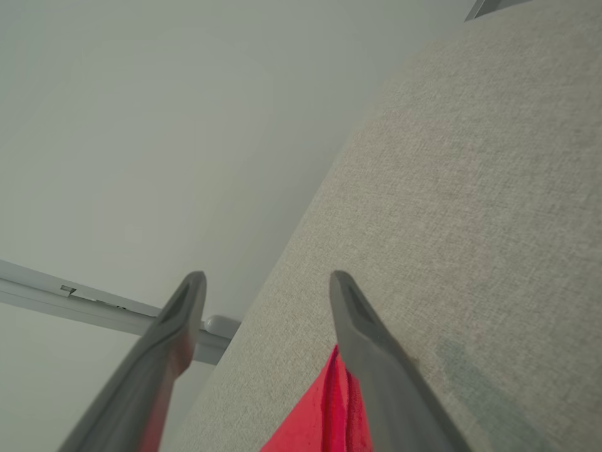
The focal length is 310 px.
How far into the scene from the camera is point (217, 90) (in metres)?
0.48

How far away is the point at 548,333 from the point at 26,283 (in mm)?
592

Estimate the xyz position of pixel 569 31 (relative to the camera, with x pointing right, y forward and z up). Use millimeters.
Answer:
(150, 192, 109)

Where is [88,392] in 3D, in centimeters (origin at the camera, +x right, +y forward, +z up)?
(-39.5, 50.4, -30.9)

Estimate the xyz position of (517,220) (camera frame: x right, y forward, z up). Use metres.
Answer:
(0.100, 0.157, 0.002)

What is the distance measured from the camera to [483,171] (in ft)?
0.60

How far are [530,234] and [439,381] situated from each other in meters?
0.08

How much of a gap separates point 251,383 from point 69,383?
471mm

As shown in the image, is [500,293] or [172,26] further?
[172,26]

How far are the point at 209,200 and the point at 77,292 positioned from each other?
0.868 feet

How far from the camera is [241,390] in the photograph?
24.3 centimetres

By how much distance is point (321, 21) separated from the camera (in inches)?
20.90

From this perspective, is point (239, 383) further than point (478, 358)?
Yes

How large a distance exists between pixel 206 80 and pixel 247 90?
66mm

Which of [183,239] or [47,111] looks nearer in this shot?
[47,111]

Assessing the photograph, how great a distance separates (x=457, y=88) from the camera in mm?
230

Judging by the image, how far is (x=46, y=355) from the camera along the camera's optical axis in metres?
0.45

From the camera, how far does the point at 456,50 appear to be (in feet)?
0.85

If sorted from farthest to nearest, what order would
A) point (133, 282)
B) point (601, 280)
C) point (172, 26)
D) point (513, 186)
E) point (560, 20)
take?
point (133, 282), point (172, 26), point (560, 20), point (513, 186), point (601, 280)

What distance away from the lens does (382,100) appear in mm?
302

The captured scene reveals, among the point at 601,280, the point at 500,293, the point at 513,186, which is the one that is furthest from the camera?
the point at 513,186

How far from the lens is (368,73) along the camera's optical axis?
607mm

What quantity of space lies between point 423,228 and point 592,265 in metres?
0.08
